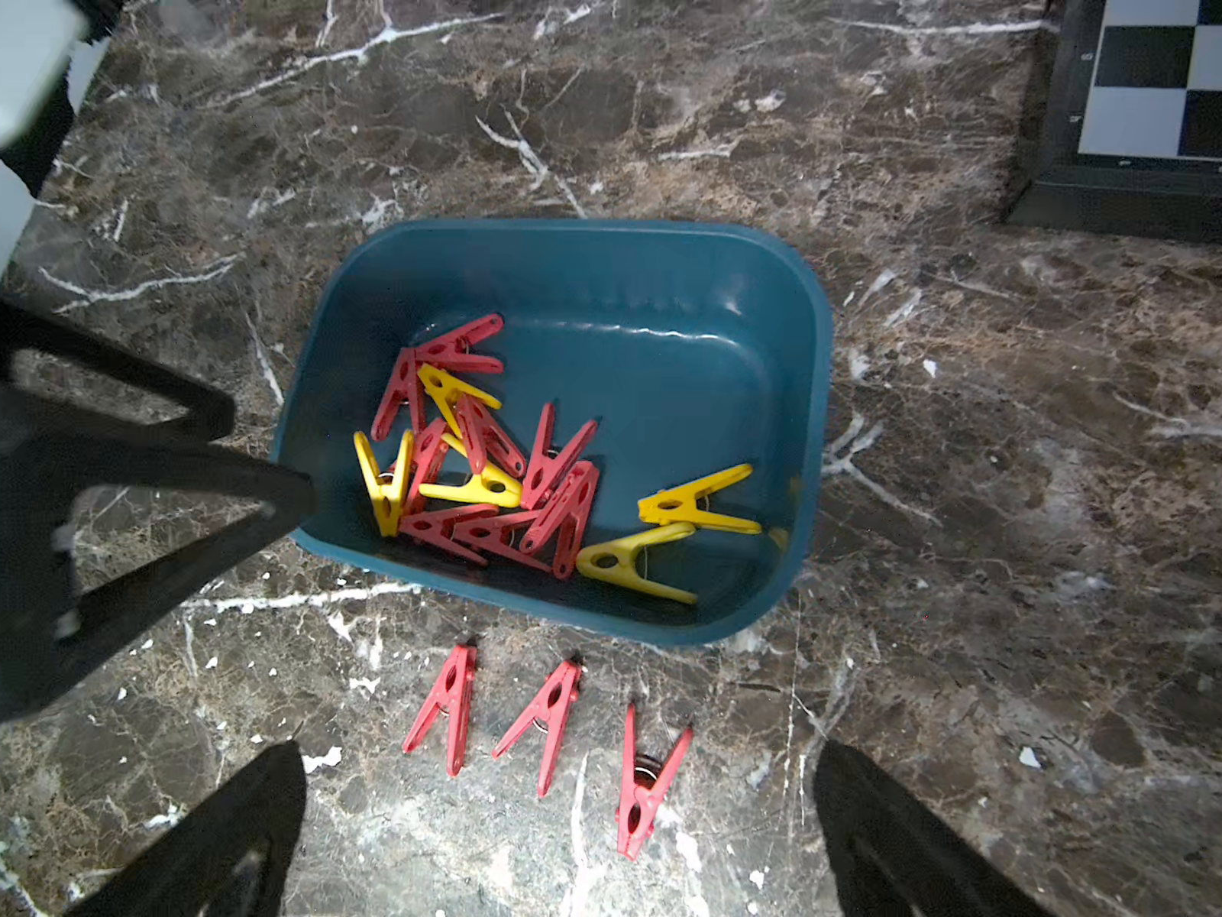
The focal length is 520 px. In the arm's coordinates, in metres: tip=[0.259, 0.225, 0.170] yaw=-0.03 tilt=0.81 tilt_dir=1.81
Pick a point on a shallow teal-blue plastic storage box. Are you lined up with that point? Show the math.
Shallow teal-blue plastic storage box: at (667, 332)
Spot straight below the gripper: (652, 694)
Gap right in the picture ≈ 0.019 m
Gap up in the picture ≈ 0.173 m
Picture right, in the arm's axes = (cos(yaw), sin(yaw)) = (cos(-0.03), sin(-0.03)) = (1.000, -0.030)
Picture up, in the arm's axes = (-sin(yaw), cos(yaw)) = (0.030, 1.000)
Move = gap right × picture right + gap up × picture up = 0.019 × (1.000, -0.030) + 0.173 × (0.030, 1.000) = (0.024, 0.172) m
Goal = tip + move = (0.259, 0.225) + (0.024, 0.172) = (0.283, 0.397) m
Length of the move = √(0.024² + 0.172²) = 0.174 m
Lined up (within 0.02 m)? 0.174 ≥ 0.02, so no
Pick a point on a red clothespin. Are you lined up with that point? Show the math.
Red clothespin: at (449, 698)
Spot straight below the gripper: (652, 694)
Gap right in the picture ≈ -0.098 m
Gap up in the picture ≈ -0.004 m
Picture right, in the arm's axes = (cos(yaw), sin(yaw)) = (cos(-0.03), sin(-0.03)) = (1.000, -0.030)
Picture up, in the arm's axes = (-sin(yaw), cos(yaw)) = (0.030, 1.000)
Move = gap right × picture right + gap up × picture up = -0.098 × (1.000, -0.030) + (-0.004) × (0.030, 1.000) = (-0.098, -0.001) m
Goal = tip + move = (0.259, 0.225) + (-0.098, -0.001) = (0.161, 0.224) m
Length of the move = √((-0.098)² + (-0.001)²) = 0.098 m
Lined up (within 0.02 m)? 0.098 ≥ 0.02, so no
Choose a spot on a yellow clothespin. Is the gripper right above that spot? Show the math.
Yellow clothespin: at (667, 507)
Spot straight below the gripper: (652, 694)
Gap right in the picture ≈ 0.014 m
Gap up in the picture ≈ 0.080 m
Picture right, in the arm's axes = (cos(yaw), sin(yaw)) = (cos(-0.03), sin(-0.03)) = (1.000, -0.030)
Picture up, in the arm's axes = (-sin(yaw), cos(yaw)) = (0.030, 1.000)
Move = gap right × picture right + gap up × picture up = 0.014 × (1.000, -0.030) + 0.080 × (0.030, 1.000) = (0.016, 0.080) m
Goal = tip + move = (0.259, 0.225) + (0.016, 0.080) = (0.275, 0.305) m
Length of the move = √(0.016² + 0.080²) = 0.082 m
Lined up (within 0.02 m)? 0.082 ≥ 0.02, so no
